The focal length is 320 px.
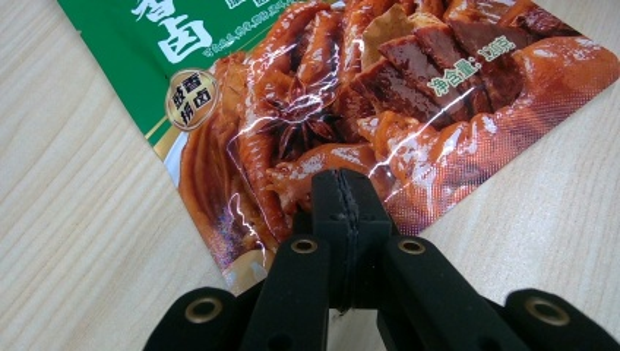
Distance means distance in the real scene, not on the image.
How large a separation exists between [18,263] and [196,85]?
97 mm

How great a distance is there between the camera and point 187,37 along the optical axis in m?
0.138

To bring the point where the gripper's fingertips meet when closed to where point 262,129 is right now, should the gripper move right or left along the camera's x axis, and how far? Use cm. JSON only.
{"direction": "left", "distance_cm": 2.7}

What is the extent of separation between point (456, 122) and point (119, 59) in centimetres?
14.8

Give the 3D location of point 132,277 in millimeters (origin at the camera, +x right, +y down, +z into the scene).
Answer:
(-65, 37, 115)

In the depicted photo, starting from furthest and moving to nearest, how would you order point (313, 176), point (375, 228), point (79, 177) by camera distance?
1. point (79, 177)
2. point (313, 176)
3. point (375, 228)

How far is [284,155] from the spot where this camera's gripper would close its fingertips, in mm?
24

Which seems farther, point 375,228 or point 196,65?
point 196,65

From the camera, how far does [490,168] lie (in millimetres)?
110

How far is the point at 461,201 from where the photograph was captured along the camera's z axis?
11.1 cm

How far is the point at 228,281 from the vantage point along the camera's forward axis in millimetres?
108

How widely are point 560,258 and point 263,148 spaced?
0.105m

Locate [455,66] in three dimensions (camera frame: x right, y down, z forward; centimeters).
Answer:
(5.5, -4.1, 11.9)

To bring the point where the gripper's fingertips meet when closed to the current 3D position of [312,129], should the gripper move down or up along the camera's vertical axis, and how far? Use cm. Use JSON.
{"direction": "up", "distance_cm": 2.4}

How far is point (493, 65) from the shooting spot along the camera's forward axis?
0.120 m

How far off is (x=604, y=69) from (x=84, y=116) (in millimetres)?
211

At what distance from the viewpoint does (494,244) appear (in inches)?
4.14

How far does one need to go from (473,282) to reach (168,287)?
0.339 feet

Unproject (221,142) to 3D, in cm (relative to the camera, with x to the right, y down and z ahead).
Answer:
(-3.3, -1.3, 12.0)

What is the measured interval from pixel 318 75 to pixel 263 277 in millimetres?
76

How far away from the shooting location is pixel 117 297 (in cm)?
11.3

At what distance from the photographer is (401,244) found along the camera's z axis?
0.071m

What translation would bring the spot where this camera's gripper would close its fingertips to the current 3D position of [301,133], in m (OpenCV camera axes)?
(-0.013, -0.023, 0.001)

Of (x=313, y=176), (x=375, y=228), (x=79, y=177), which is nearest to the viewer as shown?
(x=375, y=228)

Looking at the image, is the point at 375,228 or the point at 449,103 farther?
the point at 449,103

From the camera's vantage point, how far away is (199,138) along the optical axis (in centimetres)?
12.4

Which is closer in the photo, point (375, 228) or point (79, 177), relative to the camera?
point (375, 228)
